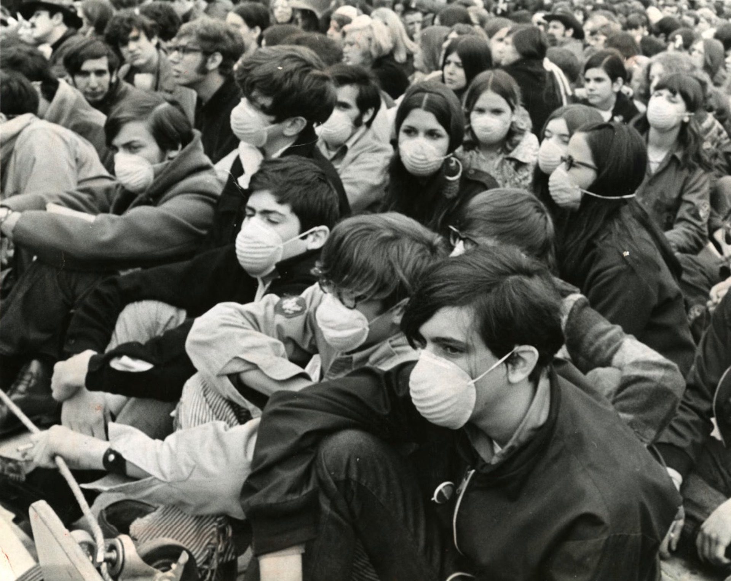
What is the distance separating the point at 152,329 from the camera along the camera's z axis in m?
3.81

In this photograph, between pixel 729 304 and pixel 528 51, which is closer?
pixel 729 304

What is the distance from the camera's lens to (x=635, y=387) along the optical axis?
3.03 metres

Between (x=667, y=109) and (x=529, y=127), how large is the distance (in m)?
0.98

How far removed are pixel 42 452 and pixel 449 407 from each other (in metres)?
1.31

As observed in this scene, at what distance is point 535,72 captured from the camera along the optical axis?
22.6 ft

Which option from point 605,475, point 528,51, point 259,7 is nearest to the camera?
point 605,475

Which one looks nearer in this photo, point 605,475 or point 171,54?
point 605,475

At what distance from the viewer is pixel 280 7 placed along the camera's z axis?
31.4 feet

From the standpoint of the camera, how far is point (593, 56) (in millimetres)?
7715

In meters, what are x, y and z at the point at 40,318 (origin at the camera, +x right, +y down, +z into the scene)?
(-1.28, 0.11, 4.12)

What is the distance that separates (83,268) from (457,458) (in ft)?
6.83

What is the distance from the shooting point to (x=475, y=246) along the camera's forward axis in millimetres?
2631

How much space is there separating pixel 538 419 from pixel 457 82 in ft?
15.2

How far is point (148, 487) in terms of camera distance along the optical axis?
9.21ft

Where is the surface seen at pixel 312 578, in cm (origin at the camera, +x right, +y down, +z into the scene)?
(-13, 69, 250)

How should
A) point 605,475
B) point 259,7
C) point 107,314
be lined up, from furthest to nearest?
point 259,7
point 107,314
point 605,475

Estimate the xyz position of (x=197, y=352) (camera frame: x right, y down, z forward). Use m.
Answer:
(-0.50, 0.18, 3.11)

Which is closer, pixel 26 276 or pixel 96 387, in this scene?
pixel 96 387

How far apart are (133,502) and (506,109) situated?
2.86 m

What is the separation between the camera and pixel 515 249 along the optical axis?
2553mm

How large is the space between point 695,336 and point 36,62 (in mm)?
3840

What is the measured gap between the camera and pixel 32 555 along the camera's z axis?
3434mm
